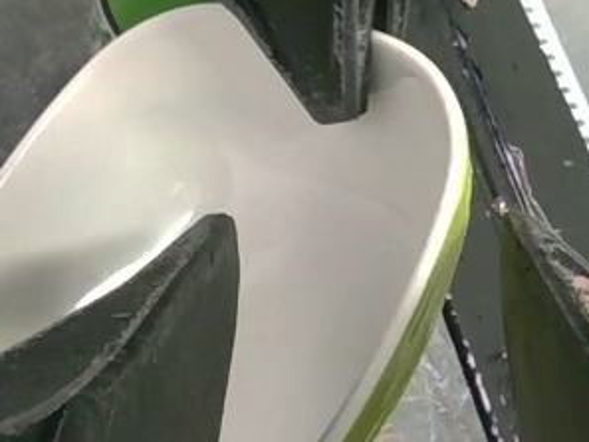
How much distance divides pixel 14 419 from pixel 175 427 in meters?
0.033

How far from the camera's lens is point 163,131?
18.7 centimetres

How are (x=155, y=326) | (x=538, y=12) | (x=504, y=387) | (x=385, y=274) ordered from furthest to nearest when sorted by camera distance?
1. (x=538, y=12)
2. (x=504, y=387)
3. (x=385, y=274)
4. (x=155, y=326)

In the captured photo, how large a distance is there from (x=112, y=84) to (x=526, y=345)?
109 mm

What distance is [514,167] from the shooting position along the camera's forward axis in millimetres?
446

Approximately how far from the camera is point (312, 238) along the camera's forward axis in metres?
0.172

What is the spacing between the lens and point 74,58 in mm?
412

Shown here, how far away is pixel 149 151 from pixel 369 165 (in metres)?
0.049

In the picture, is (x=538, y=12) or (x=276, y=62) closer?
(x=276, y=62)

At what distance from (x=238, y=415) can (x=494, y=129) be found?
33.2cm

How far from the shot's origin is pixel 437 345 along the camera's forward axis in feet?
1.328

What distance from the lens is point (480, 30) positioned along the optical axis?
18.63 inches

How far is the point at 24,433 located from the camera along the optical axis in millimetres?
67

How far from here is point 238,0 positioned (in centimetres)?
15.8

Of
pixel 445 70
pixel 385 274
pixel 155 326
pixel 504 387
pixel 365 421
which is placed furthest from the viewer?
pixel 445 70

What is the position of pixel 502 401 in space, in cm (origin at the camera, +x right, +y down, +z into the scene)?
(9.8, 8.4, 40.3)

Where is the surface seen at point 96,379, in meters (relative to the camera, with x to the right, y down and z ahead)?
(-0.018, 0.015, 0.084)

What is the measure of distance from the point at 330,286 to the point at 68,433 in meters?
0.096

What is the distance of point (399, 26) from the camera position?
0.518ft

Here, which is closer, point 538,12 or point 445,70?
point 445,70

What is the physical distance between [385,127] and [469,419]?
26.4cm

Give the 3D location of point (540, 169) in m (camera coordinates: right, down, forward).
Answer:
(0.132, -0.027, 0.449)

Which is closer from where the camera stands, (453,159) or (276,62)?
(453,159)
